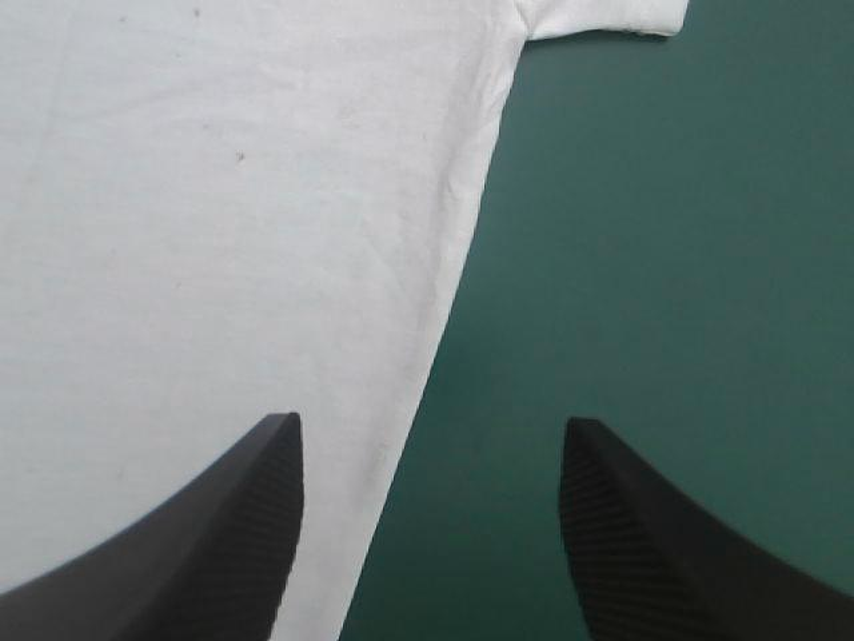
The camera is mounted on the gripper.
Q: 0.32 m forward along the gripper axis — would that still leave it short of the T-shirt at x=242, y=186?
A: no
Q: Which way is the T-shirt from the fingertips, left or right, and how far?
A: left 0.069 m
Q: To get the T-shirt straight ahead of the gripper, up or down in its camera view?
A: up
